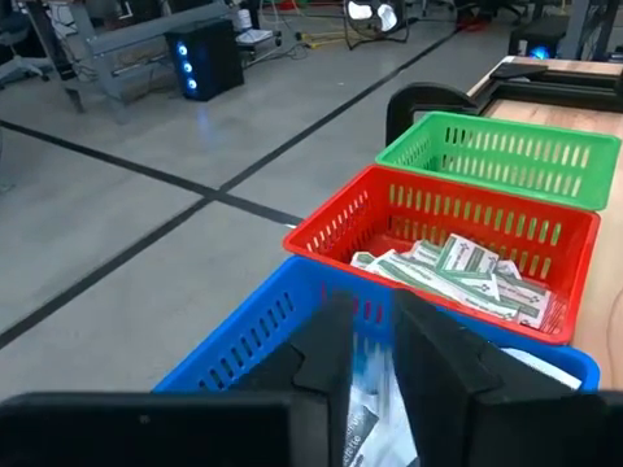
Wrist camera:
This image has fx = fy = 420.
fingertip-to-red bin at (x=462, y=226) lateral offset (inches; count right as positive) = +3.1
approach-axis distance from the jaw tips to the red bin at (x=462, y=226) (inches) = 7.2
